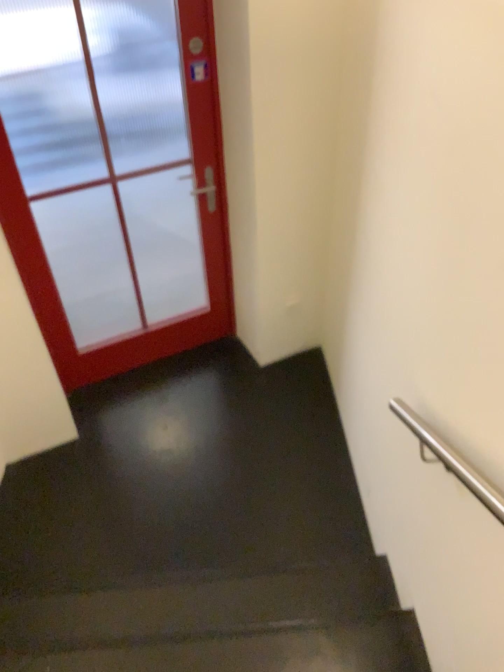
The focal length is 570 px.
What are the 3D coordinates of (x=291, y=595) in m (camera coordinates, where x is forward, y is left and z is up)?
(2.04, -0.14, -0.94)

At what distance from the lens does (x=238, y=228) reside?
2764 mm

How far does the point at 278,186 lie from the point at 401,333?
3.53 feet

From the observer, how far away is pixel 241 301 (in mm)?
2984

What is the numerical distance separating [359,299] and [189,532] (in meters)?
1.23

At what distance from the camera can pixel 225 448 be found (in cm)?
279

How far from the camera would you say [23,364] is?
8.06ft

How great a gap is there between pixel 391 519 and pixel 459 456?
2.78 feet

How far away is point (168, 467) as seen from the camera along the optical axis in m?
2.71

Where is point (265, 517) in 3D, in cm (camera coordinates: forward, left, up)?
(250, -5, -81)

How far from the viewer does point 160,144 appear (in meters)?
2.95

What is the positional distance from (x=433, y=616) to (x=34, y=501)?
180cm

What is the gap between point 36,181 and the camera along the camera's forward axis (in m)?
2.36

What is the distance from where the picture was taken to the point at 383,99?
1.71 m

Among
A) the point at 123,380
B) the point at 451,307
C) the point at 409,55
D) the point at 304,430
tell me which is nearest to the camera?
the point at 451,307

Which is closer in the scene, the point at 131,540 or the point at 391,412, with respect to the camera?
the point at 391,412

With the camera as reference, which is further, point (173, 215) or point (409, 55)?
point (173, 215)

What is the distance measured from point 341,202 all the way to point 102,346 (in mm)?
1485

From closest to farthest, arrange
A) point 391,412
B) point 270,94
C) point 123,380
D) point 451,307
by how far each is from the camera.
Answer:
point 451,307 < point 391,412 < point 270,94 < point 123,380

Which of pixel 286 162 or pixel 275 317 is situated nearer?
pixel 286 162

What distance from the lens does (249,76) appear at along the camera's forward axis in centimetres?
214

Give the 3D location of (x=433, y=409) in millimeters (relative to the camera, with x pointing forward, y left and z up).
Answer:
(1489, -473, -198)

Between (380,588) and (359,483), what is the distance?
0.50 metres
